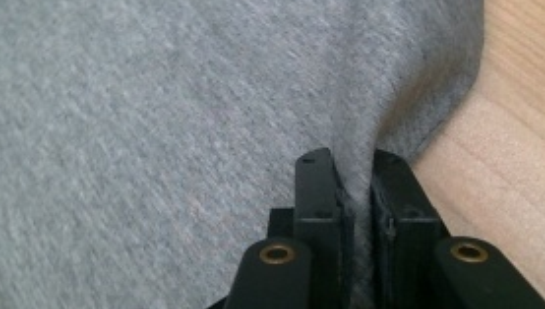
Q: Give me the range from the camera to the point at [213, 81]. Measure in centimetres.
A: 11 cm
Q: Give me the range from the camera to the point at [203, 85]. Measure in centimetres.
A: 12 cm
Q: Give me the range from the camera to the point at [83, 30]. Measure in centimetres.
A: 14 cm
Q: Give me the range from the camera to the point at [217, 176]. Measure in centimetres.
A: 10 cm
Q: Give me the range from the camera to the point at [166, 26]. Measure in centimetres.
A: 13 cm
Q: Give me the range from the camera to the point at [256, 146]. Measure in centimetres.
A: 10 cm
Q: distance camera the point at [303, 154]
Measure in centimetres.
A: 10 cm
